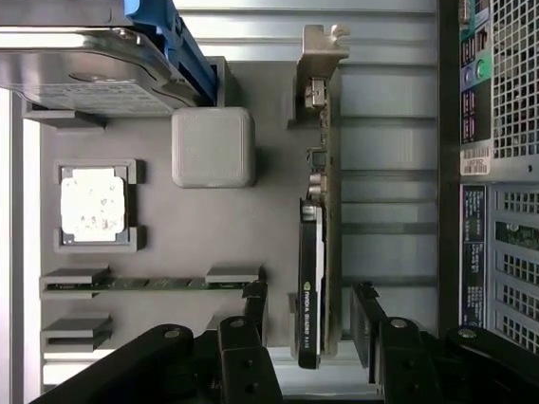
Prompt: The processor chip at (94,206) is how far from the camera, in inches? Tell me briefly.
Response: The processor chip at (94,206) sits 10.0 in from the camera.

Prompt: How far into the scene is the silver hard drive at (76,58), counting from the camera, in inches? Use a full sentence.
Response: The silver hard drive at (76,58) sits 5.4 in from the camera.

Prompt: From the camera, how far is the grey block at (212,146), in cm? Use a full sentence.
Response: The distance between the lens and the grey block at (212,146) is 13.1 cm.

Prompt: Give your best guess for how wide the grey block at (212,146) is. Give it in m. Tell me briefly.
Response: Measured across, the grey block at (212,146) comes to 0.030 m.

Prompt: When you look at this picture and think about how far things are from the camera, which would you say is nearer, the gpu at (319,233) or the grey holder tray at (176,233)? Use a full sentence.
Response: In the depth comparison of the gpu at (319,233) and the grey holder tray at (176,233), the closer one is the gpu.

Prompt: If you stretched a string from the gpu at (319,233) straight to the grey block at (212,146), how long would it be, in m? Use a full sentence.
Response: The estimated distance from the grey block at (212,146) to the gpu at (319,233) is 0.088 m.

